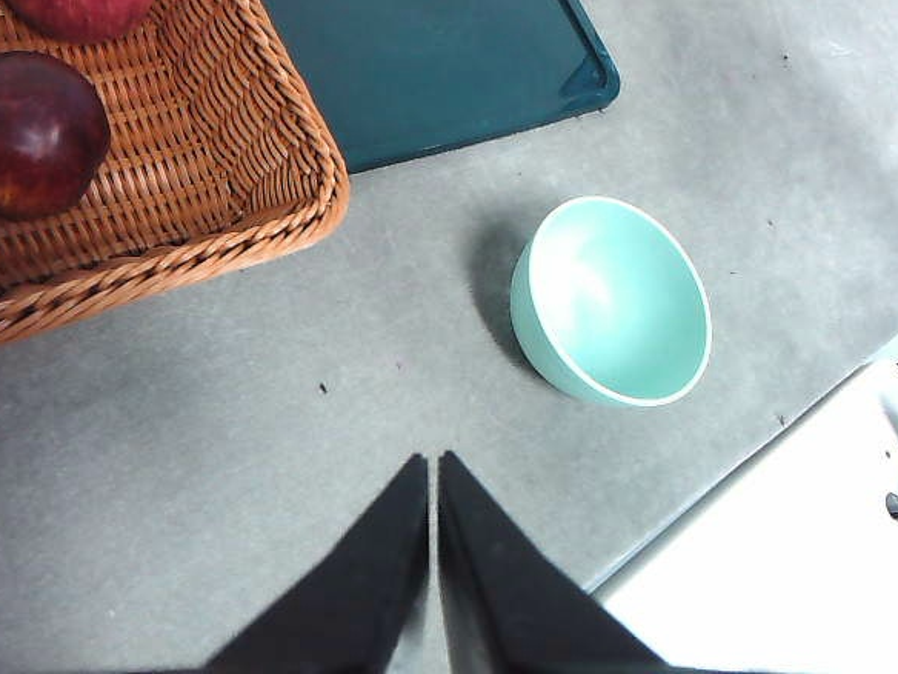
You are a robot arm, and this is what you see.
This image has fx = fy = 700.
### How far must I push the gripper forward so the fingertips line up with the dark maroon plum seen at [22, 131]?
Around 15.7 cm forward.

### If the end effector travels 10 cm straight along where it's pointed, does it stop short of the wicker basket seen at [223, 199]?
yes

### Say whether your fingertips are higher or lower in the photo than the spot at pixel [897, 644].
In the photo, the fingertips appear higher than the spot at pixel [897, 644].

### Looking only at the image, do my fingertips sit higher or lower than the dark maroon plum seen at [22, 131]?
The fingertips are lower in the image.

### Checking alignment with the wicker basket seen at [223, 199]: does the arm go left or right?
Left, judging by the image.

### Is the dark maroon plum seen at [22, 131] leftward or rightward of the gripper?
Confirmed: left.

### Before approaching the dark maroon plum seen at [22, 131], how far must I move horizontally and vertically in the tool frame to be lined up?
Go 15.1 cm left and 4.1 cm up.

